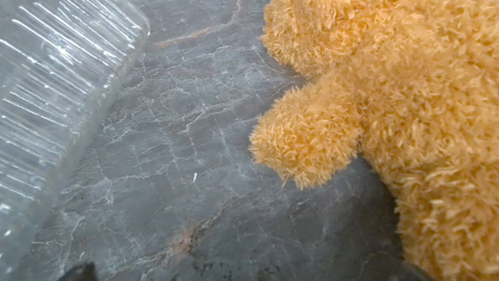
Prompt: Must the teddy bear near <462, 83> travel right to line up horizontally with the gripper, which stays where it is?
A. Yes B. No
Response: B. No

Prompt: gripper goes 0.09 m forward, fingertips past the teddy bear near <462, 83>?
A. Yes B. No
Response: A. Yes

